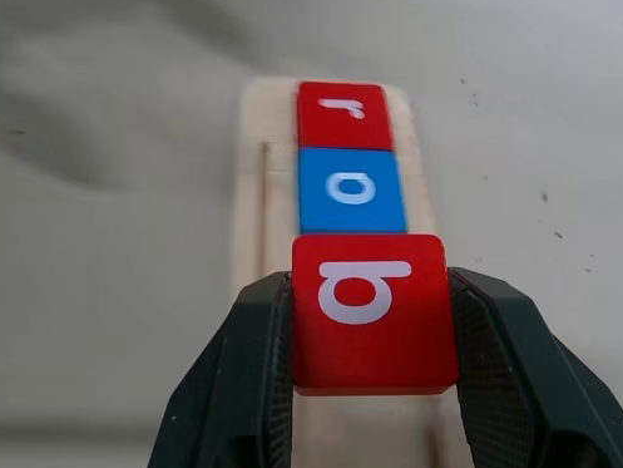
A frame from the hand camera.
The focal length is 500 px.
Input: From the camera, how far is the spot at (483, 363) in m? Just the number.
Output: 0.076
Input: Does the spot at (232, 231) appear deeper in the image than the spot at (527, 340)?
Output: yes
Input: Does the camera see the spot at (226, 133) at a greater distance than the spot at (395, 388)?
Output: yes
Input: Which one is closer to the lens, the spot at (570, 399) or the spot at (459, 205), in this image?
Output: spot at (570, 399)
